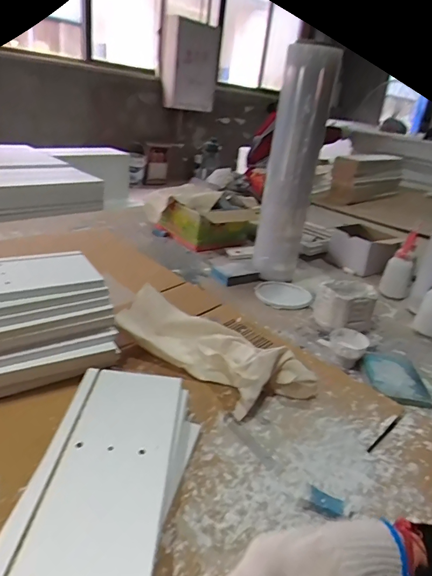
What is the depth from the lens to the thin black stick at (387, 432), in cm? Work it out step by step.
Opposite edges: (404, 412), (366, 451)
Actual size across the line of sight ≈ 7.7 cm
Size in pixels = √((404 - 366)² + (451 - 412)²) = 54 px
Focal length ≈ 410 px
Depth = focal length · actual size / size in pixels = 410 · 7.7 / 54 = 58.5 cm
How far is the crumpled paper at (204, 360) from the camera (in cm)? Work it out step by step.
Opposite edges: (145, 284), (297, 399)
Actual size across the line of sight ≈ 29.8 cm
Size in pixels = √((297 - 145)² + (399 - 284)²) = 191 px
Depth = focal length · actual size / size in pixels = 410 · 29.8 / 191 = 64.0 cm
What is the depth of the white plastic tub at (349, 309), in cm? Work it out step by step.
Opposite edges: (312, 306), (375, 306)
Actual size across the line of sight ≈ 12.8 cm
Size in pixels = 375 - 312 = 63 px
Depth = focal length · actual size / size in pixels = 410 · 12.8 / 63 = 83.3 cm
